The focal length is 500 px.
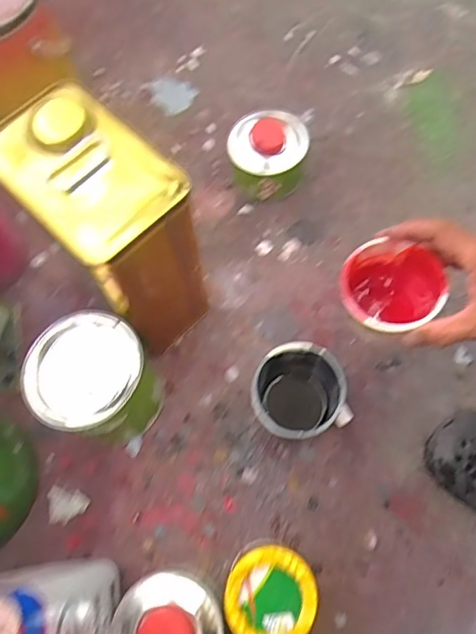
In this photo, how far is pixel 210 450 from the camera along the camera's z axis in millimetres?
568

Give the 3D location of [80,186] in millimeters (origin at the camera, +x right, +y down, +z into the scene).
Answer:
(-128, -106, 409)

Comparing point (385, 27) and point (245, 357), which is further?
point (385, 27)

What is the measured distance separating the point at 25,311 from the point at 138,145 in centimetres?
32.5

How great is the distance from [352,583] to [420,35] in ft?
2.57

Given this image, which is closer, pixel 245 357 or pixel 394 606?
pixel 394 606

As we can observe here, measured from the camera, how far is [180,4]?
2.852ft

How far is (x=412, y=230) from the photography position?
45.0cm

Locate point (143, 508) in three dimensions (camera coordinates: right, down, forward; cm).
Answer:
(-10.4, 20.9, 54.8)

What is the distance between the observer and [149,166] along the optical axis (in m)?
0.41

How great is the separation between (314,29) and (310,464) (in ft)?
2.21

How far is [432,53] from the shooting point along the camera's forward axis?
0.76m

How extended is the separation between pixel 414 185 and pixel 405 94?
0.534ft

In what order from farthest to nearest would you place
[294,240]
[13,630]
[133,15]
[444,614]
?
[133,15]
[294,240]
[444,614]
[13,630]

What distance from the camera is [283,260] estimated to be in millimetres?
658

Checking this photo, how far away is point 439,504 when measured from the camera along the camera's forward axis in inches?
21.12

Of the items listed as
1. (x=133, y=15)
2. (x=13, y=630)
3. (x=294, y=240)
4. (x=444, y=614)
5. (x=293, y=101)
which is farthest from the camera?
(x=133, y=15)

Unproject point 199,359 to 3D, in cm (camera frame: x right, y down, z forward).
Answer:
(-4.7, 5.2, 60.9)

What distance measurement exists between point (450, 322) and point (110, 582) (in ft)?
1.32

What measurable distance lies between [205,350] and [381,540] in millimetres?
284

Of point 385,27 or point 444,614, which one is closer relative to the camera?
point 444,614

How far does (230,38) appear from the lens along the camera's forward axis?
820mm

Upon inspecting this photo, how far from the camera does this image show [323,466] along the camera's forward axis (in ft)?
1.83
